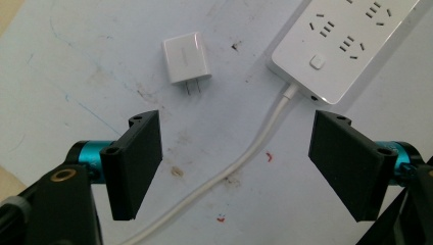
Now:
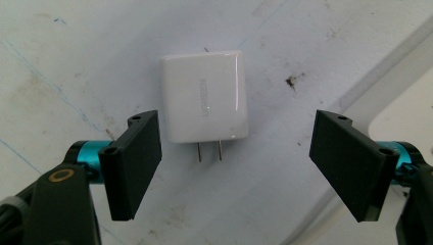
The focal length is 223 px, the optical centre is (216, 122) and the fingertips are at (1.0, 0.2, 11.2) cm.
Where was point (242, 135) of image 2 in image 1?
[206, 72]
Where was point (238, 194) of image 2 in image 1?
[216, 117]
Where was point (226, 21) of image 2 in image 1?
[193, 21]
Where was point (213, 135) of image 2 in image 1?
[192, 74]
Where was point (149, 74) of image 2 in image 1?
[157, 55]
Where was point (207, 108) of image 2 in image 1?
[186, 62]
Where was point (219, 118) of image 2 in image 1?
[193, 66]
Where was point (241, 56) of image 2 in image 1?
[200, 34]
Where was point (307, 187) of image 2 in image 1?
[258, 107]
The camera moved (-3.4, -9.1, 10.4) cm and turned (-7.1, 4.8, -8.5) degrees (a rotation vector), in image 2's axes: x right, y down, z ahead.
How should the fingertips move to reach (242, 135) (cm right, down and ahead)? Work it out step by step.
Same point in image 1: (206, 72)
Lens distortion: small
Without the rotation = (206, 72) rotated by (7.1, -4.8, 8.5) degrees = (196, 39)
Shift in y = 39 - 135 = -96 px
Pixels from centre = 39 - 122 = -83 px
Depth = (focal length · move down - pixels from centre · move ahead) / shift = (223 · (-9.1) - (-83) · 10.4) / (-96) = (-2029.3 - (-863.2)) / (-96) = -1166.1 / (-96) = 12.1 cm
Right of the camera = (x - centre x) · depth / focal length = (242 - 216) · 12.1 / 223 = 1.4 cm
Down from the camera = (y - centre y) · depth / focal length = (135 - 122) · 12.1 / 223 = 0.7 cm
From the fingertips = (right, down, depth) - fingertips = (1.4, 0.7, 12.1) - (1.0, 0.2, 11.2) = (0.4, 0.5, 0.9) cm
Between the fingers? maybe
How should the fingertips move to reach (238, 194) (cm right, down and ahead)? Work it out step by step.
Same point in image 1: (216, 117)
Lens distortion: small
Without the rotation = (216, 117) rotated by (7.1, -4.8, 8.5) degrees = (200, 88)
Shift in y = 88 - 194 = -106 px
Pixels from centre = 88 - 122 = -34 px
Depth = (focal length · move down - pixels from centre · move ahead) / shift = (223 · (-9.1) - (-34) · 10.4) / (-106) = (-2029.3 - (-353.6)) / (-106) = -1675.7 / (-106) = 15.8 cm
Right of the camera = (x - centre x) · depth / focal length = (238 - 216) · 15.8 / 223 = 1.6 cm
Down from the camera = (y - centre y) · depth / focal length = (194 - 122) · 15.8 / 223 = 5.1 cm
From the fingertips = (right, down, depth) - fingertips = (1.6, 5.1, 15.8) - (1.0, 0.2, 11.2) = (0.6, 4.9, 4.6) cm
Between the fingers? no
